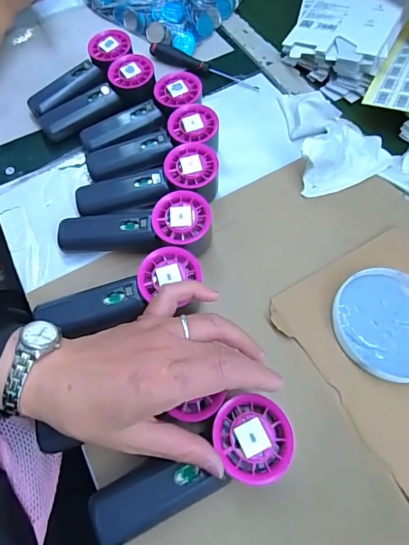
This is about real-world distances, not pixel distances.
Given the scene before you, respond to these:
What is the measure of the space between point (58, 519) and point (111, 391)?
1.064 feet

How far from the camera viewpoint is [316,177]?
46.9 centimetres

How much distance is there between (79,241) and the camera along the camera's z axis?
0.40m

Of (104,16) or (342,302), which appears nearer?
(342,302)

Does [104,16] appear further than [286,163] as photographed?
Yes

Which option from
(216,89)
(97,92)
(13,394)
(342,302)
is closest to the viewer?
(13,394)

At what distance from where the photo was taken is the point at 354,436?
386 millimetres

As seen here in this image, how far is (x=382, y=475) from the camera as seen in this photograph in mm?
374

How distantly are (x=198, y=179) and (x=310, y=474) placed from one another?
0.28 m

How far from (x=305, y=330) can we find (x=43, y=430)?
24.1cm

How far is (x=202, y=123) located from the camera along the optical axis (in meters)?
0.43

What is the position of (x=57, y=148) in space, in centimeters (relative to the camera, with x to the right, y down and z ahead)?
(-18.6, -15.6, 46.9)

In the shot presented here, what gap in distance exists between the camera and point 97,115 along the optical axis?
0.46 m

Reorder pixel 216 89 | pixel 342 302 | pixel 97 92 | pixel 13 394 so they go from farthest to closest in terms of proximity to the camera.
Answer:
pixel 216 89
pixel 97 92
pixel 342 302
pixel 13 394

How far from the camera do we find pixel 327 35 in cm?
52.1

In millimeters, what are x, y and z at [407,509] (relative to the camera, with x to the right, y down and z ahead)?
(151, 175, 363)

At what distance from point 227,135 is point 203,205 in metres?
0.16

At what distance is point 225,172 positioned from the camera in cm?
47.4

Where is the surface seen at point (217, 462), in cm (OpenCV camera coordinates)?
(0.6, 12.6, 30.5)

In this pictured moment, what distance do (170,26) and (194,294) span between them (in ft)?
1.41

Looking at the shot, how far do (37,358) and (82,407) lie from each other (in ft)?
0.15

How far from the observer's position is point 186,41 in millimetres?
533

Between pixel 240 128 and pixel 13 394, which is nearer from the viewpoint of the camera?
pixel 13 394
